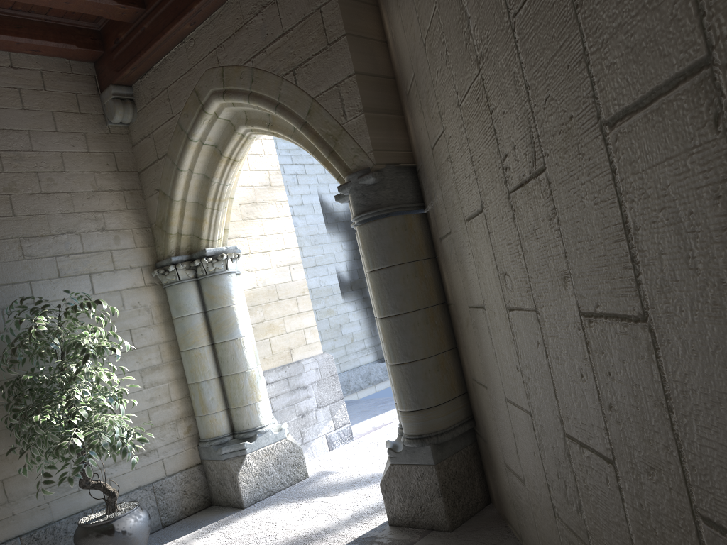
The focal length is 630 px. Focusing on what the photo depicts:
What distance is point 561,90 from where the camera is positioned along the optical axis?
1.22 meters

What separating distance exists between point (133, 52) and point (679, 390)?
3.93m

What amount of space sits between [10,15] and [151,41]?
85cm

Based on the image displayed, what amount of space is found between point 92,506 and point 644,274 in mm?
3722

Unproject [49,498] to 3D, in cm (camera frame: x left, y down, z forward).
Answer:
(183, 115, 367)

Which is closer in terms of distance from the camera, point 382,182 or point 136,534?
point 382,182

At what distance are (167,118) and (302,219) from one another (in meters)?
4.04

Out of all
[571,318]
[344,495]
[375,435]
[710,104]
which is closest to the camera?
[710,104]

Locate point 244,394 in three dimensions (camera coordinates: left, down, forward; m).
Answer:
(0.81, 0.64, 4.30)

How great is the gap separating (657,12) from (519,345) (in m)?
1.24

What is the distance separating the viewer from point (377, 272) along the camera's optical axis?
9.87 ft

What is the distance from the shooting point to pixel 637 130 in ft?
3.21

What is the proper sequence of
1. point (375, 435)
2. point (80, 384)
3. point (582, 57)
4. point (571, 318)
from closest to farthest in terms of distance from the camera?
point (582, 57) < point (571, 318) < point (80, 384) < point (375, 435)

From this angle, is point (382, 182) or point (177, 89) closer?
point (382, 182)

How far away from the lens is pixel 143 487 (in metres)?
4.06

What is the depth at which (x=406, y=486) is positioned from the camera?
10.2 feet

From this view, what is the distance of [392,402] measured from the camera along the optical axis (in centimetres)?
681

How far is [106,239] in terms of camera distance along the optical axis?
4.17 m

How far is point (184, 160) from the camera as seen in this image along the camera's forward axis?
158 inches

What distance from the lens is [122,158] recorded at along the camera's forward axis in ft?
14.2

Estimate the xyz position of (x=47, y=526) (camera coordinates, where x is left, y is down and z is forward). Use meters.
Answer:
(1.82, 1.30, 3.62)

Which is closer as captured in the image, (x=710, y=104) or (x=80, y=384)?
(x=710, y=104)

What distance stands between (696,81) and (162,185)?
3.88 m
